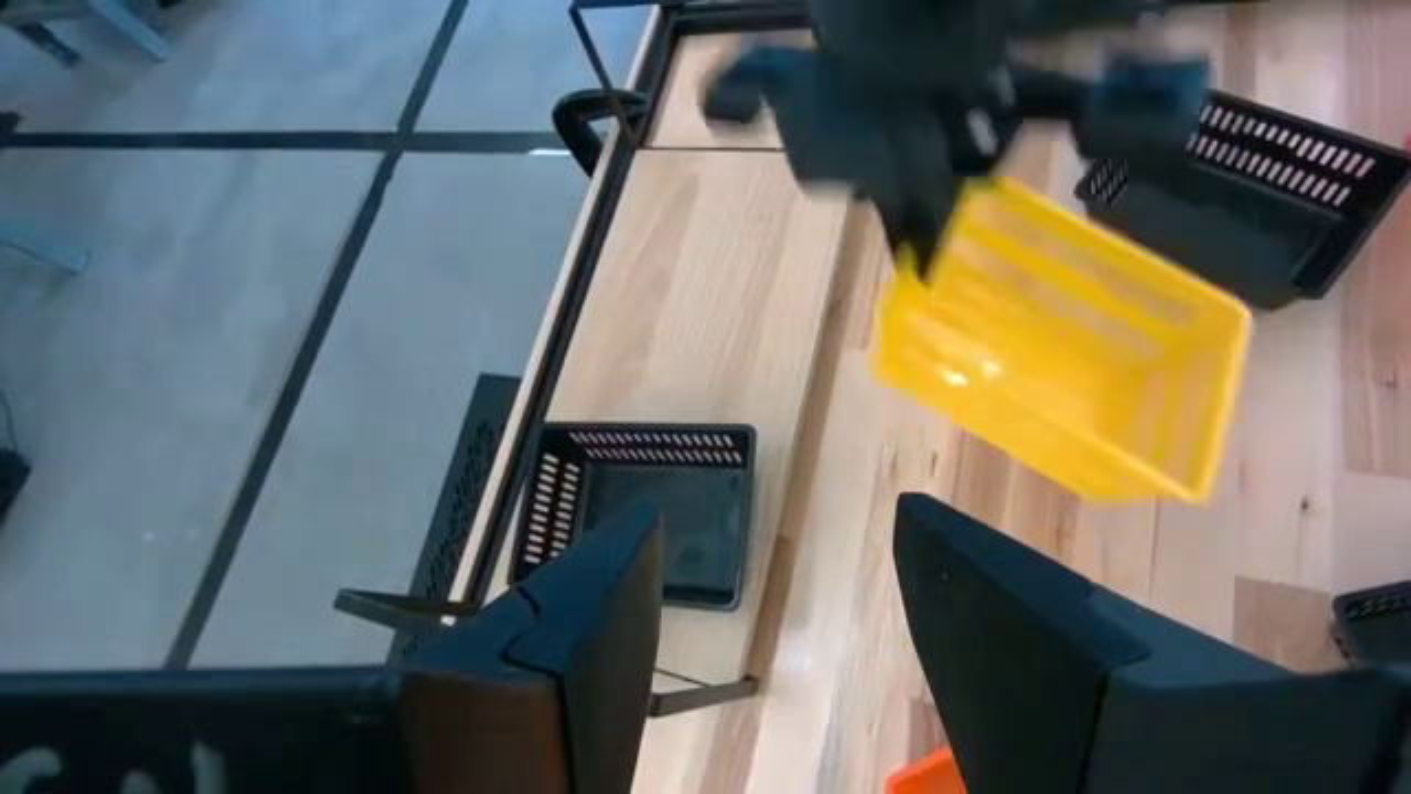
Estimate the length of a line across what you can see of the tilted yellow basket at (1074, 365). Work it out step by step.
True size ≈ 14.9 cm
Edge pixels: (904, 261), (1225, 432)
Apparent size = √((1225 - 904)² + (432 - 261)²) = 364 px
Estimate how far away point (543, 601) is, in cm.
7.2
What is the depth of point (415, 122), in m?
2.151
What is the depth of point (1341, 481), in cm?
42.2
